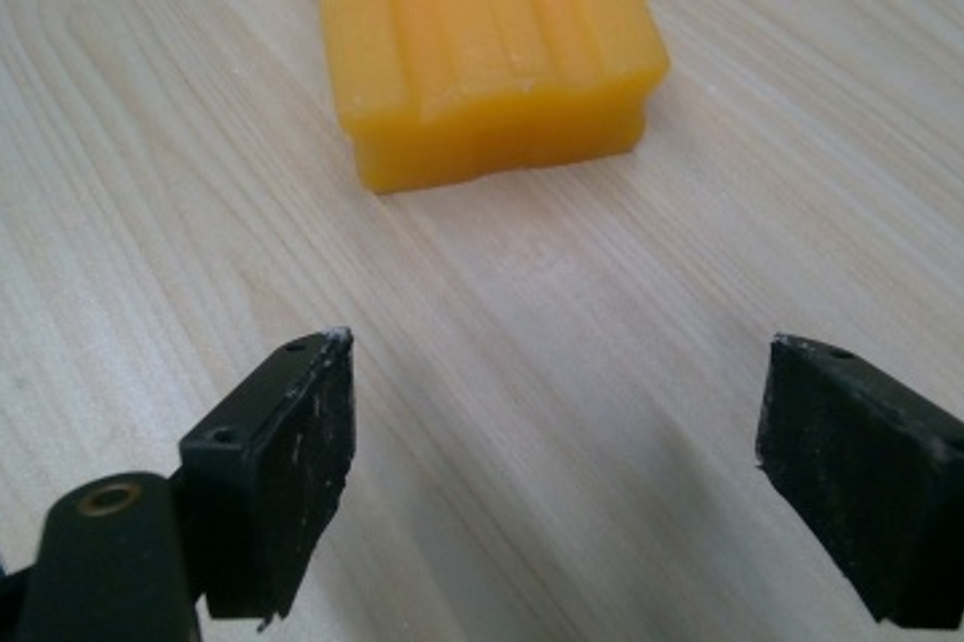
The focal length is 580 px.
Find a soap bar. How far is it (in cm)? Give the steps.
Pixel: (496, 81)
Opposite edges: (333, 96), (646, 96)
Span in pixels = 646 - 333 = 313 px
Physical span ≈ 6.7 cm
Distance from the camera = focal length × physical span / span in pixels = 580 × 6.7 / 313 = 12.4 cm
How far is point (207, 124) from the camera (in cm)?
15.2
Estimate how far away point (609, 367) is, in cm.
12.9
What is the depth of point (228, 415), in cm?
6.7
